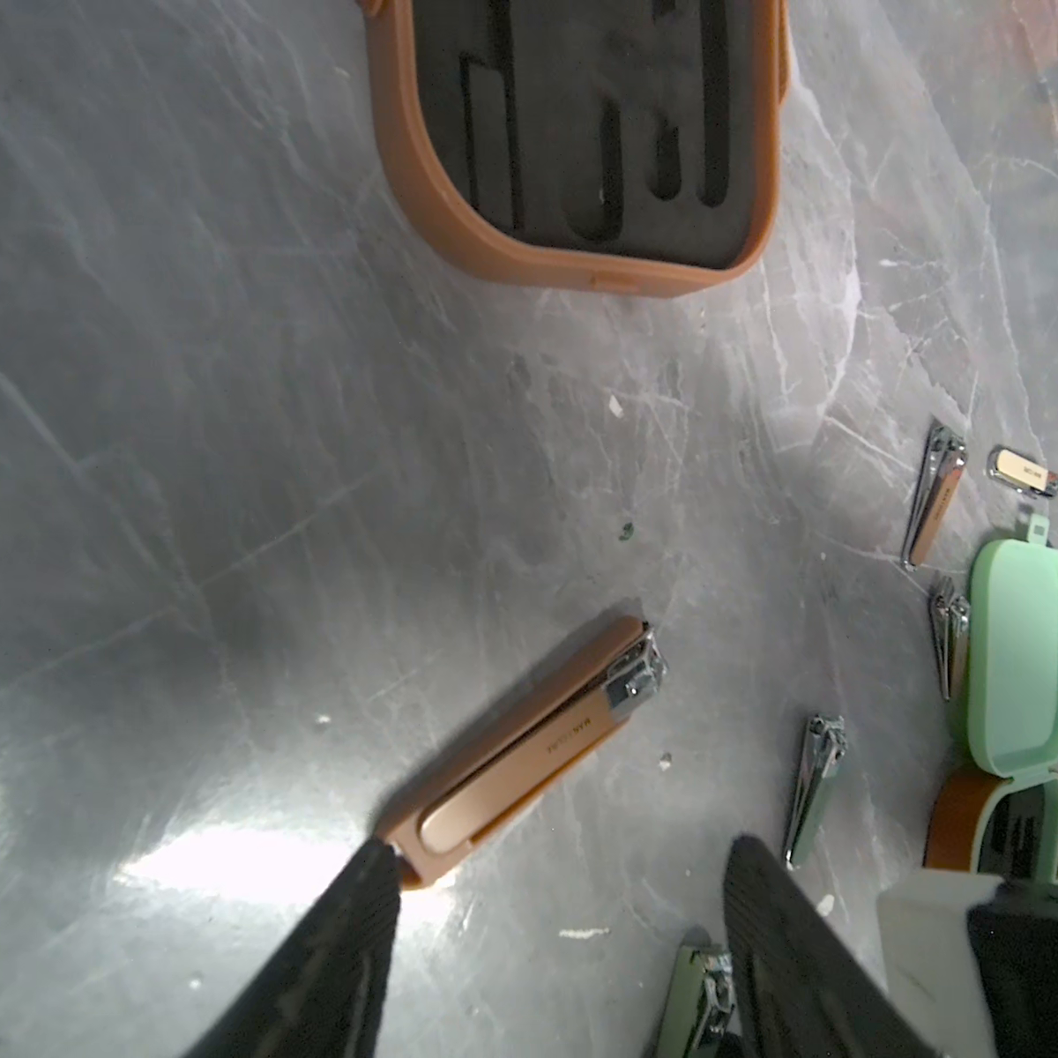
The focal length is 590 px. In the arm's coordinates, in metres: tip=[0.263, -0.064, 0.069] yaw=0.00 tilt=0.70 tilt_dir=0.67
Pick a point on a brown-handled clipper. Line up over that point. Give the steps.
Brown-handled clipper: at (486, 784)
Spot straight below the gripper: (440, 743)
Gap right in the image ≈ 0.008 m
Gap up in the image ≈ -0.008 m
Image right, in the arm's axes = (cos(yaw), sin(yaw)) = (cos(0.00), sin(0.00)) = (1.000, 0.000)
Image up, in the arm's axes = (-sin(yaw), cos(yaw)) = (0.000, 1.000)
Move = gap right × image right + gap up × image up = 0.008 × (1.000, 0.000) + (-0.008) × (0.000, 1.000) = (0.008, -0.008) m
New position = tip + move = (0.263, -0.064) + (0.008, -0.008) = (0.271, -0.072) m
Distance to move = √(0.008² + (-0.008)²) = 0.011 m
Lined up before the move (within 0.02 m)? 0.011 < 0.02, so yes
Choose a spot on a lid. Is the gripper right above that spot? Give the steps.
Lid: at (1020, 578)
Spot straight below the gripper: (440, 743)
Gap right in the image ≈ 0.315 m
Gap up in the image ≈ 0.014 m
Image right, in the arm's axes = (cos(yaw), sin(yaw)) = (cos(0.00), sin(0.00)) = (1.000, 0.000)
Image up, in the arm's axes = (-sin(yaw), cos(yaw)) = (0.000, 1.000)
Move = gap right × image right + gap up × image up = 0.315 × (1.000, 0.000) + 0.014 × (0.000, 1.000) = (0.315, 0.014) m
New position = tip + move = (0.263, -0.064) + (0.315, 0.014) = (0.578, -0.050) m
Distance to move = √(0.315² + 0.014²) = 0.315 m
Lined up (within 0.02 m)? 0.315 ≥ 0.02, so no
